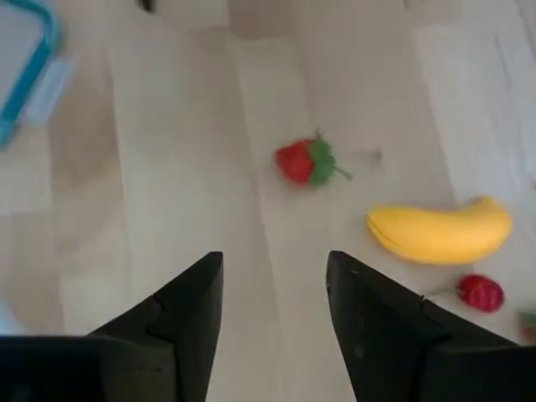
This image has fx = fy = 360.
Would the red cherry seen at <480, 292> remain out ahead of the end effector after it moves 5.2 cm forward? Return JSON.

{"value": true}

What is the forward (approach-axis) distance from the jaw tips to the strawberry seen at <304, 158>? Measure in cm. Round it. Return JSON.

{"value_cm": 13}

How far across, left or right, is the strawberry seen at <304, 158> from the jaws? Measure in cm. Round it. Return JSON. Use signs: + is right.

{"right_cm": 3}

